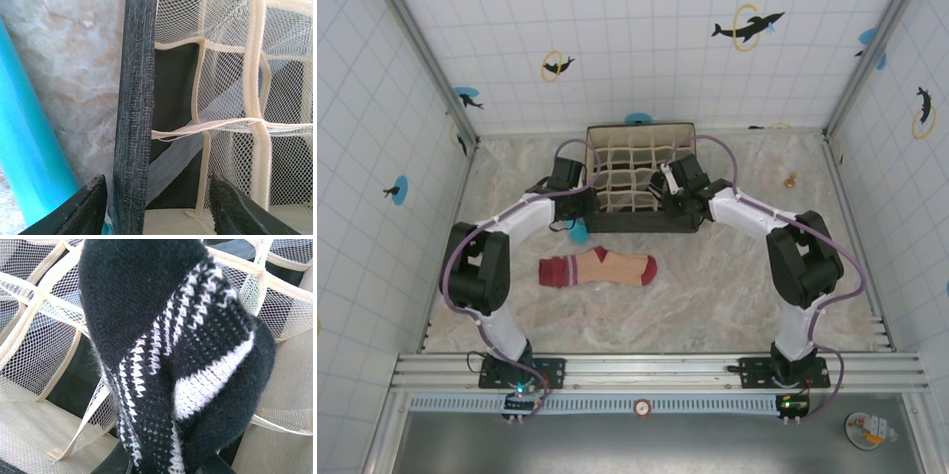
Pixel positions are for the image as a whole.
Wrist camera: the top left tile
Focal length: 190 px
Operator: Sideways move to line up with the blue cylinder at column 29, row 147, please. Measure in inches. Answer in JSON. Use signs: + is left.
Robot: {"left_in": 3.0}
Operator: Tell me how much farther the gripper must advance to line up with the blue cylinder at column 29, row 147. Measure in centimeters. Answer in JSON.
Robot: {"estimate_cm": 2.2}
